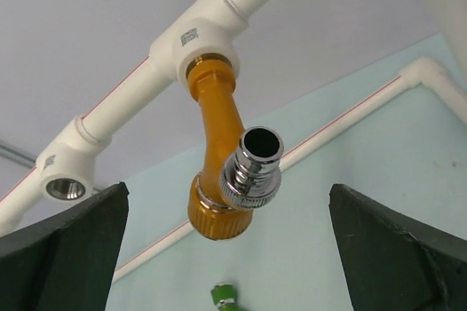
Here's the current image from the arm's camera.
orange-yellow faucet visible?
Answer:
yep
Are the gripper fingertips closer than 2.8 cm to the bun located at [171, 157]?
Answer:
no bun visible
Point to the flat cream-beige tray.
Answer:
no flat cream-beige tray in this image
